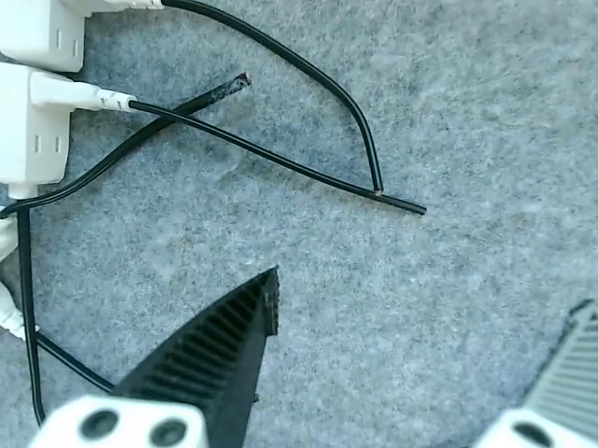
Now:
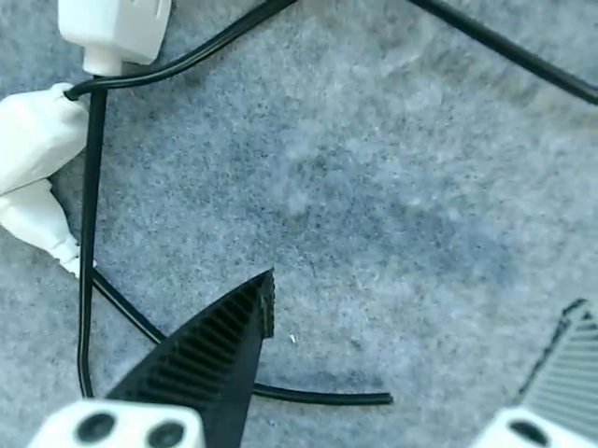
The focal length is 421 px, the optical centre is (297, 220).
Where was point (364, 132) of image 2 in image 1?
[214, 216]
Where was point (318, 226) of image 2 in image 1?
[193, 283]
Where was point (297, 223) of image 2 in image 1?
[179, 282]
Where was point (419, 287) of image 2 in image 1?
hidden
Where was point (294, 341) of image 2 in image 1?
hidden
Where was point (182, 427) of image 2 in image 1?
on the gripper
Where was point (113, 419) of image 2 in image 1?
on the gripper
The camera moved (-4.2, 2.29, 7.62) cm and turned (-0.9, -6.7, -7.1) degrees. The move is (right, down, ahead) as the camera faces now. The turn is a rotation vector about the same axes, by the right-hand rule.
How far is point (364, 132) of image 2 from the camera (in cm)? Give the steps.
Same point in image 1: (214, 216)
Lens distortion: small
Corrected for the turn = (214, 216) rotated by (0.9, 6.7, 7.1) degrees = (266, 202)
Shift in x = 266 − 364 = -98 px
Pixels from centre = 266 − 297 = -31 px
Depth = (focal length × move right − pixels from centre × move ahead) ÷ shift = (421 × (-4.2) − (-31) × 7.62) ÷ (-98) = (-1768.2 − (-236.22)) ÷ (-98) = -1531.98 ÷ (-98) = 15.6 cm
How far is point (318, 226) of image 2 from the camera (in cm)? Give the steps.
Same point in image 1: (193, 283)
Lens distortion: small
Corrected for the turn = (193, 283) rotated by (0.9, 6.7, 7.1) degrees = (238, 265)
Shift in x = 238 − 318 = -80 px
Pixels from centre = 238 − 297 = -59 px
Depth = (focal length × move right − pixels from centre × move ahead) ÷ shift = (421 × (-4.2) − (-59) × 7.62) ÷ (-80) = (-1768.2 − (-449.58)) ÷ (-80) = -1318.62 ÷ (-80) = 16.5 cm
